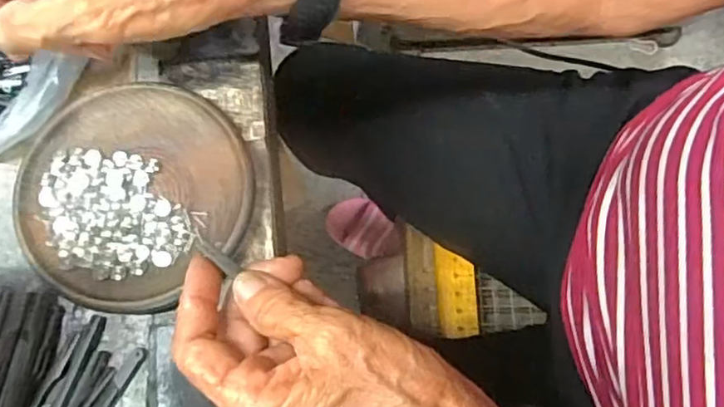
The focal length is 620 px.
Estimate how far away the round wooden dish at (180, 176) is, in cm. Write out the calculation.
Edges: (13, 197), (255, 197)
Physical size ≈ 12.1 cm
Size in the image = 255 − 13 = 242 px
Distance = focal length × physical size ÷ size in the image = 620 × 12.1 ÷ 242 = 31.0 cm
